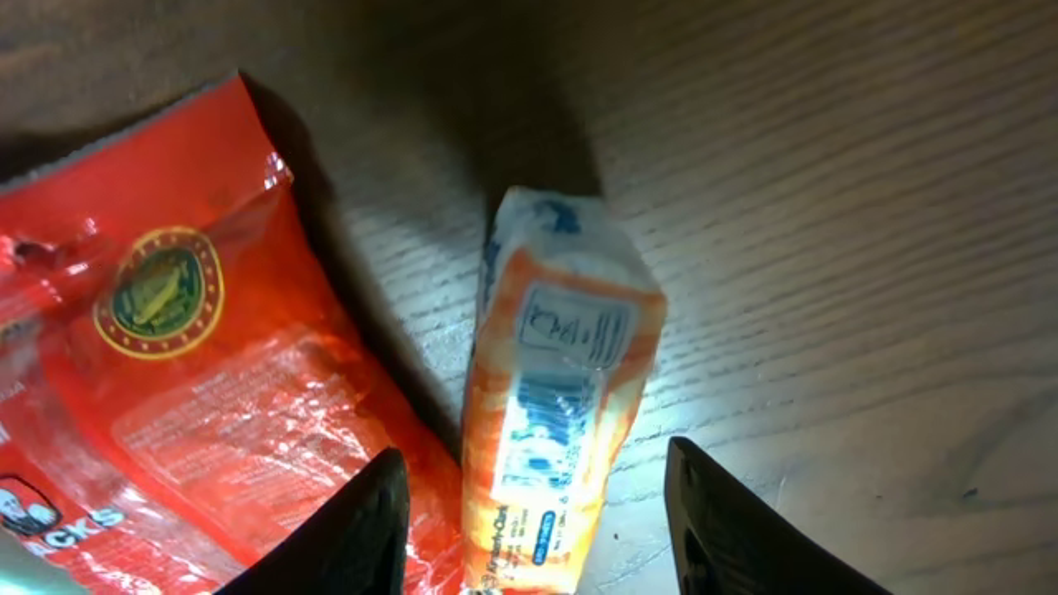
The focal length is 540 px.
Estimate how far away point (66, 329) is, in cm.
11.3
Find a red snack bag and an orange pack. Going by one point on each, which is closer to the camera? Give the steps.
Red snack bag: at (166, 364), depth ≈ 11.2 cm
Orange pack: at (554, 380), depth ≈ 8.9 cm
Compare the depths: 8.9 < 11.2
Answer: orange pack
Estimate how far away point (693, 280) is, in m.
0.140
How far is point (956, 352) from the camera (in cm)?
15.2
